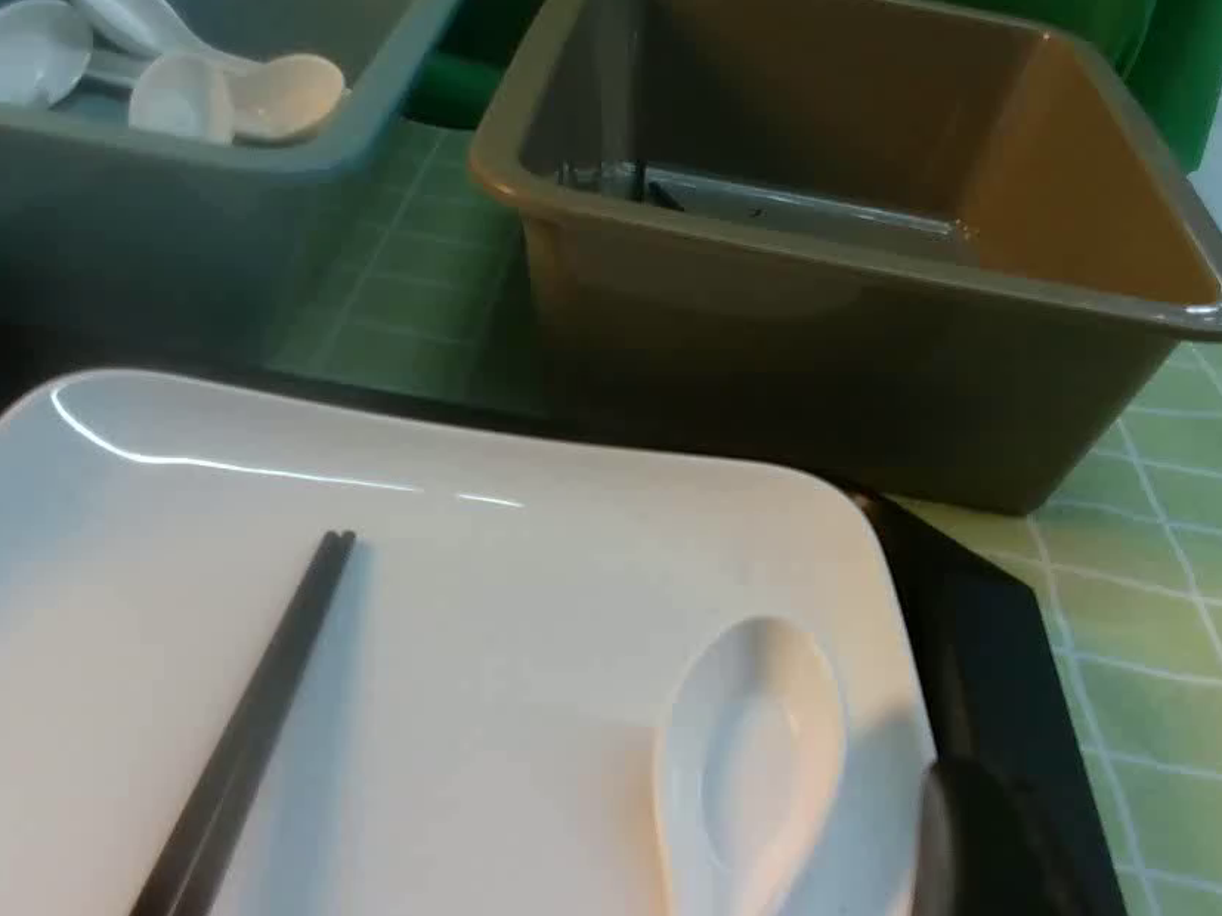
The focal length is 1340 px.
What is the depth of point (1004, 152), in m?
0.596
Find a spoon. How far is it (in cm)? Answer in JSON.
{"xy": [752, 735], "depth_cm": 31.9}
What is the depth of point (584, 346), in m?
0.401
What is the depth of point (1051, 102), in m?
0.566
